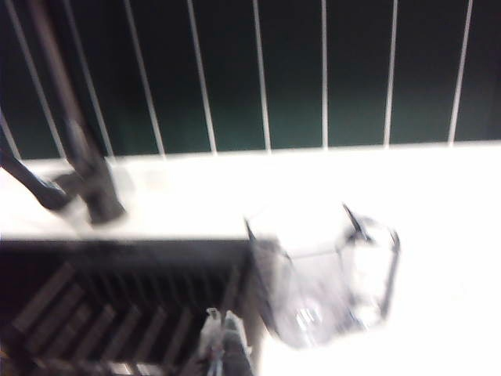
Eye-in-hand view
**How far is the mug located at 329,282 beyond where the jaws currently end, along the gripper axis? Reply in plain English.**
17.6 cm along the approach axis.

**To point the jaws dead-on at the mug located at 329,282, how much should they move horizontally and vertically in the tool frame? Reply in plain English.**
In the end effector's frame, pointing the fingers straight at the mug located at 329,282 calls for a shift of 7.4 cm to the right and 16.8 cm down.

